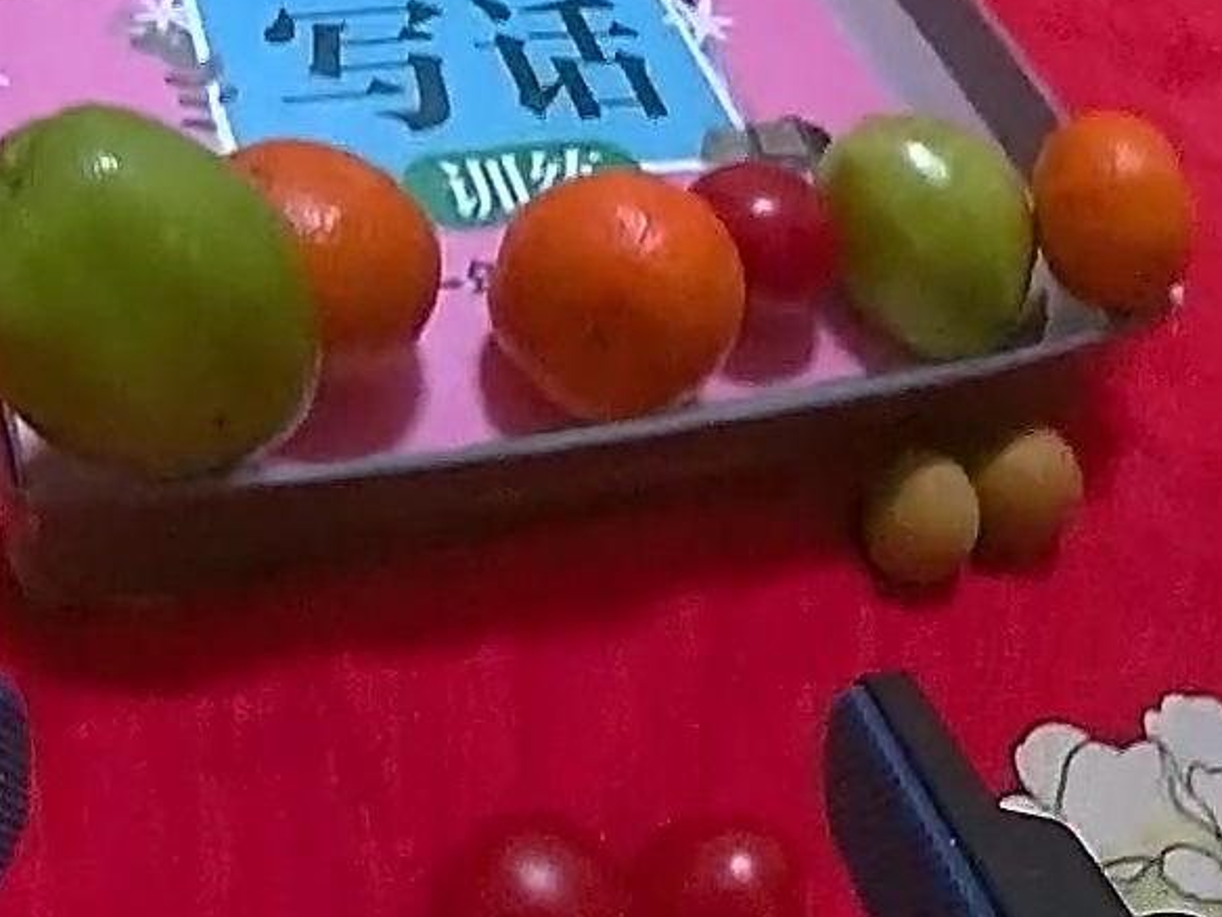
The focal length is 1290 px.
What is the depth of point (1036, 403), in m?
0.233
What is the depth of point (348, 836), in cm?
17.4
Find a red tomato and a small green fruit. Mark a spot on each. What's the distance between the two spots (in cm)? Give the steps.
Red tomato: pixel (528, 911), depth ≈ 16.1 cm
Small green fruit: pixel (122, 287), depth ≈ 14.6 cm
Difference across the image ≈ 9.5 cm
Depth difference = 16.1 - 14.6 = 1.5 cm
Distance = √(difference across the image² + depth difference²) = √(9.5² + 1.5²) = 9.6 cm
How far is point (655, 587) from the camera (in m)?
0.208
